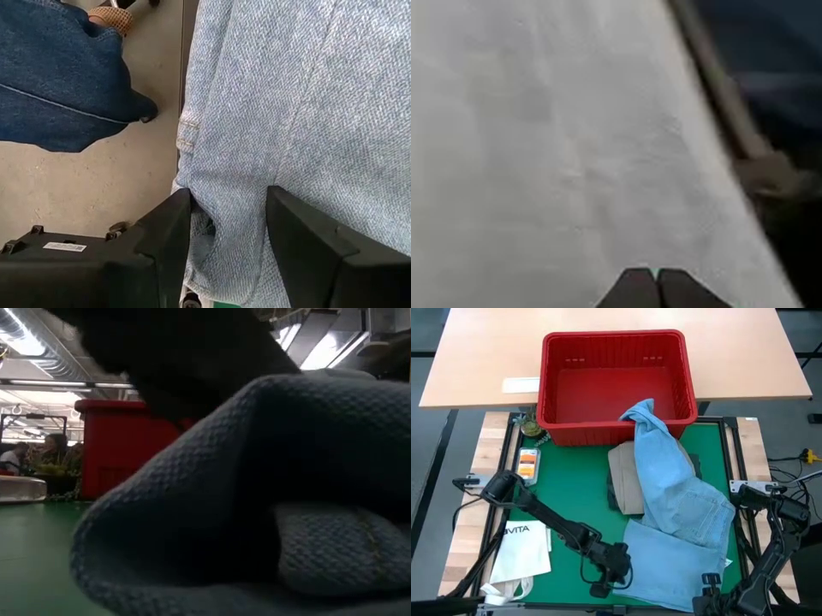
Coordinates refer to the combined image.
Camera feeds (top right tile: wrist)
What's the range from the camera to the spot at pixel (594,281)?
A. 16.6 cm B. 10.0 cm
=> A
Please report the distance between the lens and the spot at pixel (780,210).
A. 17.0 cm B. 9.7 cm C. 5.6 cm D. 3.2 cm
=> A
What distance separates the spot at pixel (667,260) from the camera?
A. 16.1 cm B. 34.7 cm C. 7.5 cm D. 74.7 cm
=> A
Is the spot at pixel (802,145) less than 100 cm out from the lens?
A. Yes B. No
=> A
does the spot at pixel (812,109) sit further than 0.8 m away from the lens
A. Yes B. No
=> B
